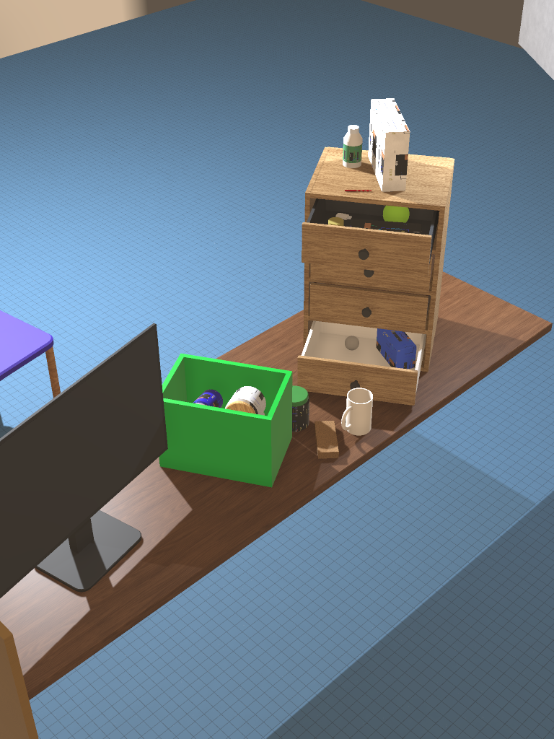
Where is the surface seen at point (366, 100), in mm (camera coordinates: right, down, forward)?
(533, -1609, 6191)

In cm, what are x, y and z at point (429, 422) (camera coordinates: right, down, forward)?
(56.1, 19.5, 380.4)

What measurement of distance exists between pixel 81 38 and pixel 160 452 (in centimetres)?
525.7

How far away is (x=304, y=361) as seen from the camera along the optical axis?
282.6 cm

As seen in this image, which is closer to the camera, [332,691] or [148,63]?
[332,691]

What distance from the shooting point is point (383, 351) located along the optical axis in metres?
3.00

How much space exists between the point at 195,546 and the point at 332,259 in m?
0.81

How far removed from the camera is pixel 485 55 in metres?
6.78

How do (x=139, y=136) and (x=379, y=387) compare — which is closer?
(x=379, y=387)

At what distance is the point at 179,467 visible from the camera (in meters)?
2.65

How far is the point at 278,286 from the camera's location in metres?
4.55

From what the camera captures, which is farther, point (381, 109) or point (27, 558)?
point (381, 109)

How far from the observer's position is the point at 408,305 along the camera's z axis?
9.339 feet

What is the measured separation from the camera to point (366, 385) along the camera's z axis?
9.277 ft

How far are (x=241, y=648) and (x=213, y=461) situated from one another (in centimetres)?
70.2

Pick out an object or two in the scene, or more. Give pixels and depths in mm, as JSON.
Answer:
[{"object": "monitor", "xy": [81, 470], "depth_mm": 2293}, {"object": "box", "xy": [396, 348], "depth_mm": 2913}]

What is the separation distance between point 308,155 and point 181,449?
3.31 meters

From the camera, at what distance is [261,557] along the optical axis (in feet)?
10.76
